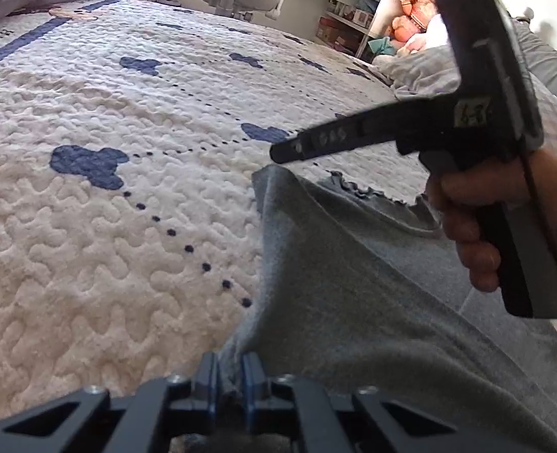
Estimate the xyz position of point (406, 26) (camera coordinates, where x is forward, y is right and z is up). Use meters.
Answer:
(1.617, 0.651, 0.991)

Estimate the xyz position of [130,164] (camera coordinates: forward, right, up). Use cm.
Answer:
(26.4, -10.8, 4.8)

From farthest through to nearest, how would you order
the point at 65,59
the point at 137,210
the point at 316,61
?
the point at 316,61
the point at 65,59
the point at 137,210

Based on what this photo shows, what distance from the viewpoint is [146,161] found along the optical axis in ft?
0.91

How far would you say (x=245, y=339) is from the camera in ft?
0.56

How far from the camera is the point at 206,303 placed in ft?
0.62

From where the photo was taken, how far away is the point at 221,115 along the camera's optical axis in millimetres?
413

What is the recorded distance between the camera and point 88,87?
13.77 inches

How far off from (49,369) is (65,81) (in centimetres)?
33.9

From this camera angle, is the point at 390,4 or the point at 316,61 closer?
the point at 316,61

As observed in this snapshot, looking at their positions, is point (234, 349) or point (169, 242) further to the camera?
point (169, 242)

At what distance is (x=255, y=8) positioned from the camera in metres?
1.53

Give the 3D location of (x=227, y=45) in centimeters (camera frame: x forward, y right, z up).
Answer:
(67.9, -8.9, 35.6)

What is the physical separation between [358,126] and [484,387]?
0.545ft

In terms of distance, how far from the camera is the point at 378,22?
1.70 metres

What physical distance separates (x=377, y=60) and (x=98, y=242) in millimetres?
1621

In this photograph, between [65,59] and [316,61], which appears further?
[316,61]

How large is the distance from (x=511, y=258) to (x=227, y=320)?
0.16m

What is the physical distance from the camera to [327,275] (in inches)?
9.04

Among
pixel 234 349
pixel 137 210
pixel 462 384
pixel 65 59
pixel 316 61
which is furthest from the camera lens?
pixel 316 61

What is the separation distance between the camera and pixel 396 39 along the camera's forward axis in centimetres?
167.4

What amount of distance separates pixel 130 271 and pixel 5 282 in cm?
6.6

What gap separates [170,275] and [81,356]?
0.07 m
